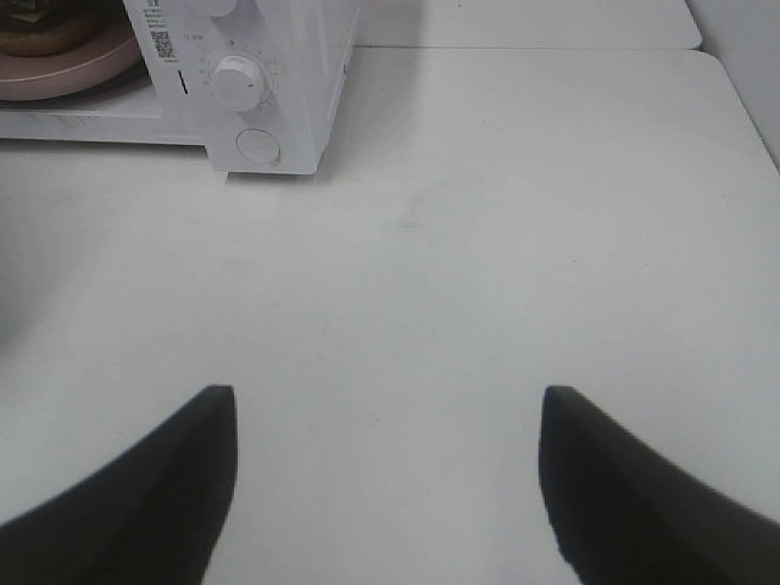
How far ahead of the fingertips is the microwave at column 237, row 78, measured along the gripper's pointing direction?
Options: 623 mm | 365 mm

365 mm

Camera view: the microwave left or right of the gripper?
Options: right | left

left

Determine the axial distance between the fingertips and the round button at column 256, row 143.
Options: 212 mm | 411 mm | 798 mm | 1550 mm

411 mm

